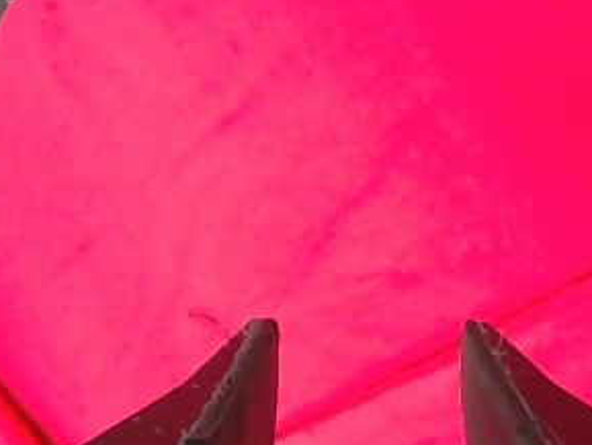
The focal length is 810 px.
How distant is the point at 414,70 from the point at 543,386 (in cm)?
16.5

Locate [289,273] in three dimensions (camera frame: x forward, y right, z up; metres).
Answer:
(0.319, -0.002, -0.020)

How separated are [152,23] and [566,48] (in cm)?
17.4

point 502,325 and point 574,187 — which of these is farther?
point 502,325

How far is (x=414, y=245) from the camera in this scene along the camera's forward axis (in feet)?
0.903

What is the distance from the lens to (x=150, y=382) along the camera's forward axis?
15.96 inches

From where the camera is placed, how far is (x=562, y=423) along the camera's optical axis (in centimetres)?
9.2

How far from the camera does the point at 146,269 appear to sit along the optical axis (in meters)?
0.380

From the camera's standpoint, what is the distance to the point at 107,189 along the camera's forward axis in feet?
1.252

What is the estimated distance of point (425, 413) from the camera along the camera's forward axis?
29.3 cm

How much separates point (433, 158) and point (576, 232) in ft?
0.173

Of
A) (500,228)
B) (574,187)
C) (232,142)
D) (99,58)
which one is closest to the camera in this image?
(574,187)

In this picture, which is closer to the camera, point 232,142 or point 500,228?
point 500,228

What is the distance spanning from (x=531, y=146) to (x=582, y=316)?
55mm

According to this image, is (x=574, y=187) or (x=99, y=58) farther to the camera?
(x=99, y=58)

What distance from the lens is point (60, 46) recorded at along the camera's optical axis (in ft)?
1.224

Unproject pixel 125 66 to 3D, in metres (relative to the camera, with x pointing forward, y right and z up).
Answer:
(0.348, -0.071, 0.066)

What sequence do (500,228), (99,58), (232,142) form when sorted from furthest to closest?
1. (99,58)
2. (232,142)
3. (500,228)

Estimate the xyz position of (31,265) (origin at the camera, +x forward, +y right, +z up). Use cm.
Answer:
(44.6, -14.1, -2.3)

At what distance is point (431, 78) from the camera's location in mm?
252

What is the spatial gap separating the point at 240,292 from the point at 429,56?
0.138 metres

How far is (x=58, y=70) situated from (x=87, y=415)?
192 mm

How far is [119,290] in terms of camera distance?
0.399m
